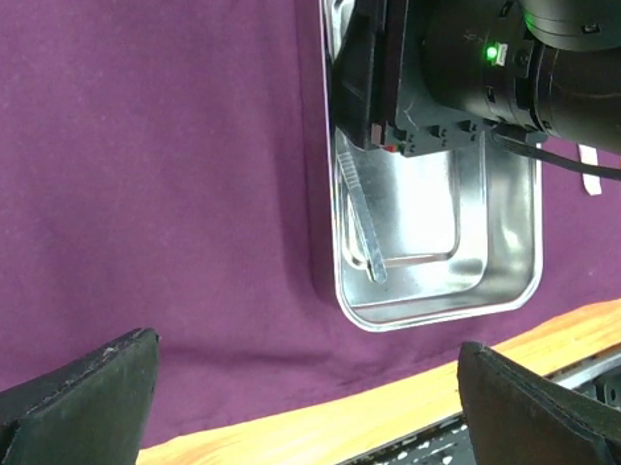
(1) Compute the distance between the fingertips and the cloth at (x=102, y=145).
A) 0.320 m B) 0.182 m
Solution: B)
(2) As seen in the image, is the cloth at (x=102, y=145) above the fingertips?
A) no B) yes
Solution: B)
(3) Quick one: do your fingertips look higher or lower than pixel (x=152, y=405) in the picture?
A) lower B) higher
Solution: B)
